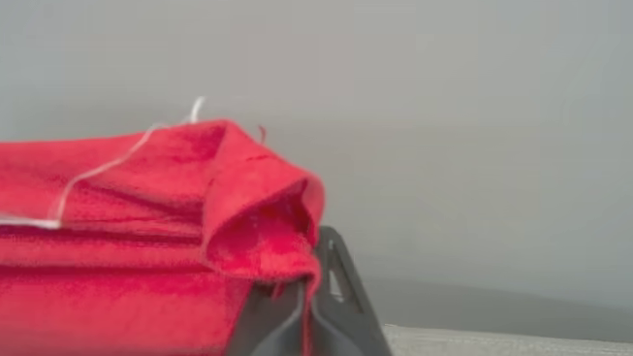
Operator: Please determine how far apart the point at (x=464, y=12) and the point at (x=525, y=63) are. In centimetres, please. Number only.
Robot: 6.2
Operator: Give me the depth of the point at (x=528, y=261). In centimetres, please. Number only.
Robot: 51.8
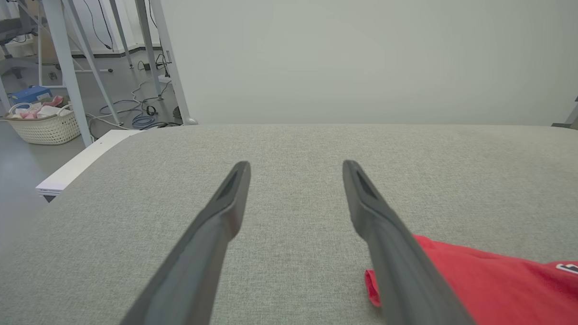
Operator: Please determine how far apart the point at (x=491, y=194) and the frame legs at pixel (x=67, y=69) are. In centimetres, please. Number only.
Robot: 129.9
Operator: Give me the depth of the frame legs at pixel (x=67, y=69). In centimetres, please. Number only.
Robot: 83.1
